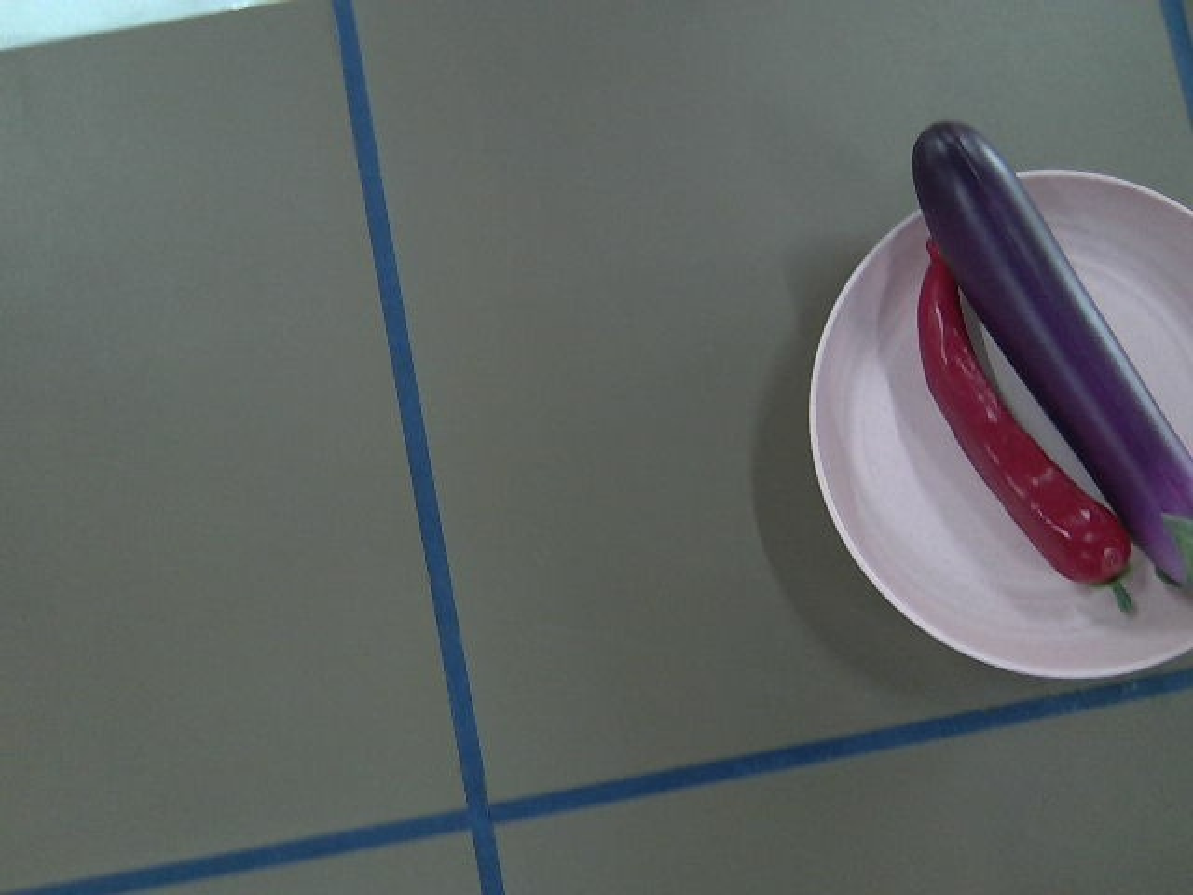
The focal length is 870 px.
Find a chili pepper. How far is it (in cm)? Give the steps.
Position in the image: (1078, 536)
Edges: (919, 301), (1124, 611)
Size in pixels = sqrt((1124 - 919)^2 + (611 - 301)^2) = 372 px
Physical size ≈ 16.5 cm
Depth = focal length * physical size / size in pixels = 870 * 16.5 / 372 = 38.6 cm
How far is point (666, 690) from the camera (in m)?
0.40
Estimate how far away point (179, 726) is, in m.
0.39
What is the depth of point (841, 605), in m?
0.40
